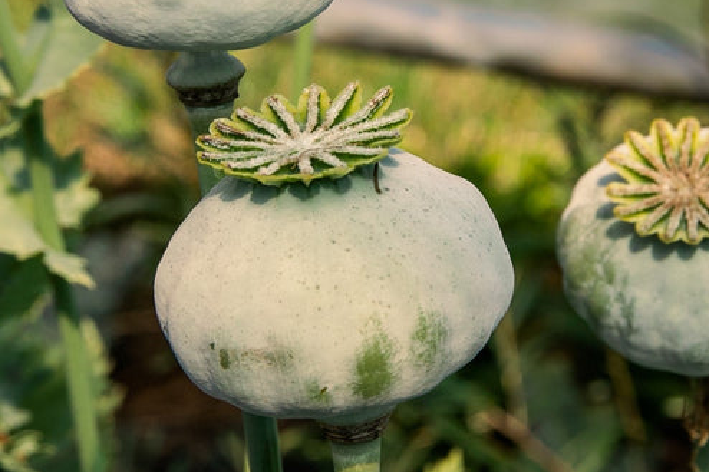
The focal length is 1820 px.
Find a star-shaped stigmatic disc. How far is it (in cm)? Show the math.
Pixel: (303, 137)
Edges: (200, 154), (409, 119)
Span in pixels = √((409 - 200)² + (154 - 119)²) = 212 px
Physical span ≈ 3.0 cm
Distance = focal length · physical span / span in pixels = 1820 · 3.0 / 212 = 25.8 cm
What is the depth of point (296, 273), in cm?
25.1
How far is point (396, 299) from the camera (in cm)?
25.3
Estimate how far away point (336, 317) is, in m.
0.25
